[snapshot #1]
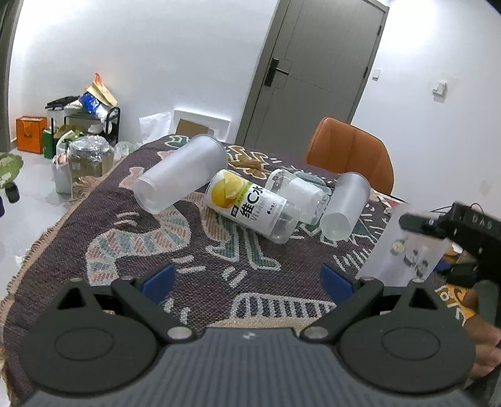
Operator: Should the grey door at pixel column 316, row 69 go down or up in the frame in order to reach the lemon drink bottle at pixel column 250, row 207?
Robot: down
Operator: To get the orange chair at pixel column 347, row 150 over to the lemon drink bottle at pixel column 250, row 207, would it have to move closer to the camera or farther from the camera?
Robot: closer
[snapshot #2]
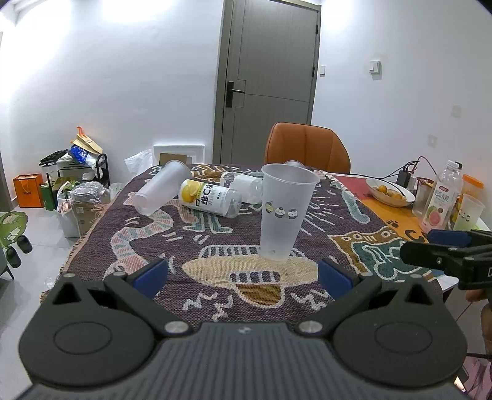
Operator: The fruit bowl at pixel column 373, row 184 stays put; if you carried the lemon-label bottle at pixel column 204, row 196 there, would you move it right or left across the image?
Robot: right
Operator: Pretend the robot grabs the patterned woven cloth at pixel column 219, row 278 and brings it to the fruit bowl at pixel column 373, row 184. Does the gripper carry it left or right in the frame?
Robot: right
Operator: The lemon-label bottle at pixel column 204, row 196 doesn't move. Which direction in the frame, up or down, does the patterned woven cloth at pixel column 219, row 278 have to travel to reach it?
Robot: up
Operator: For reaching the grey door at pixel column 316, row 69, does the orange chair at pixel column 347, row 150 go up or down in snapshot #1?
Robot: up
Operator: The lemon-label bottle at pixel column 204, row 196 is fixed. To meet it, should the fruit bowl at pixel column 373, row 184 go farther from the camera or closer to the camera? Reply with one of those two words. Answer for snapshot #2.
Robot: closer
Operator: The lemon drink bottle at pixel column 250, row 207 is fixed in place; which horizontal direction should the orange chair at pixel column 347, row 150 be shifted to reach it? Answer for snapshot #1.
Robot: left
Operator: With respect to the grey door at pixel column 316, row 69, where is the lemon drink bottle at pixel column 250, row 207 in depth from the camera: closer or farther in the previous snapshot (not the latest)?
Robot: closer
